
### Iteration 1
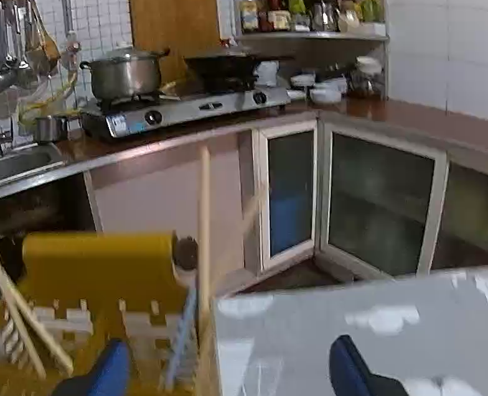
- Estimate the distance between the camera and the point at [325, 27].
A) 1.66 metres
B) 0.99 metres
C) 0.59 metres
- A
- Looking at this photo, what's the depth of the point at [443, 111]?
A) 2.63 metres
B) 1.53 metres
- B
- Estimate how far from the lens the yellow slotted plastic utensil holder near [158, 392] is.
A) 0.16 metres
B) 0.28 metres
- A
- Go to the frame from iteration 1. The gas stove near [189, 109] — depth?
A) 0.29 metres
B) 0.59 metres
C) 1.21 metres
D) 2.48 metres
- C
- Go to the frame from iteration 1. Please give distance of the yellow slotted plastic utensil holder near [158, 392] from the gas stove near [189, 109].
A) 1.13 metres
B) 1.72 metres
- A

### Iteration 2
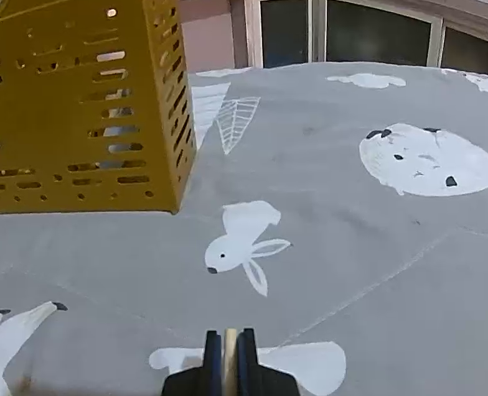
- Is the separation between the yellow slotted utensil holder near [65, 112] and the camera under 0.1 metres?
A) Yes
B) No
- B
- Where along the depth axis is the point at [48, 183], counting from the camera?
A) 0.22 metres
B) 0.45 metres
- A
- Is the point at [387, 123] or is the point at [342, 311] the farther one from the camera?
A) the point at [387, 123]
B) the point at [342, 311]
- A

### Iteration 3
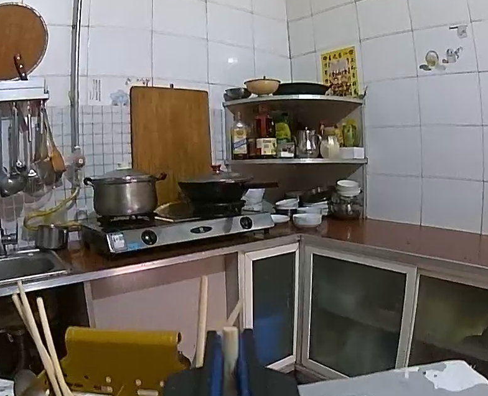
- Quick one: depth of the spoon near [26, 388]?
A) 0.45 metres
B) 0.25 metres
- B
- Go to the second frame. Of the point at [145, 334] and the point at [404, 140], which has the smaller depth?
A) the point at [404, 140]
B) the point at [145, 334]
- B
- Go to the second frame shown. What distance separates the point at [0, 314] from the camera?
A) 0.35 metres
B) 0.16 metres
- B
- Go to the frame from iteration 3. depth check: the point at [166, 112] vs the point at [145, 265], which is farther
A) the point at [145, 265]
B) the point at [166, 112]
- B
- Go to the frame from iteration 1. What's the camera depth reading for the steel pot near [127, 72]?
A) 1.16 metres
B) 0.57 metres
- A
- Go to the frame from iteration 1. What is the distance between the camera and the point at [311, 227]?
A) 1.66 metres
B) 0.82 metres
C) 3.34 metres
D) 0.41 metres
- A
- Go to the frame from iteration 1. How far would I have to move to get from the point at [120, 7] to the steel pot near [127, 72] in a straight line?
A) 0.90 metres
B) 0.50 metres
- B
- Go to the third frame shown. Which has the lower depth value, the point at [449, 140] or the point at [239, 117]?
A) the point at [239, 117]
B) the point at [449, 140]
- B
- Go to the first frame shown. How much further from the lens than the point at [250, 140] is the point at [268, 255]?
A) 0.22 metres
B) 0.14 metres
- A
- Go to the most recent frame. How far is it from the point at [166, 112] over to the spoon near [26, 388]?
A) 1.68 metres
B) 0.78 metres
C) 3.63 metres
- A
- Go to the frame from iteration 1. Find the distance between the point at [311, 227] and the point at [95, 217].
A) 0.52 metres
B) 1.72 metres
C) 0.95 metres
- C
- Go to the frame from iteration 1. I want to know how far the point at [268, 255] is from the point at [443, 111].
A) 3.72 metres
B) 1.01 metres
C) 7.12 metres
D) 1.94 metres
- B
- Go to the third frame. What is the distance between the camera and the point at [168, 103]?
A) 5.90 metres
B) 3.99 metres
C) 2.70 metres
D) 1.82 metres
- D
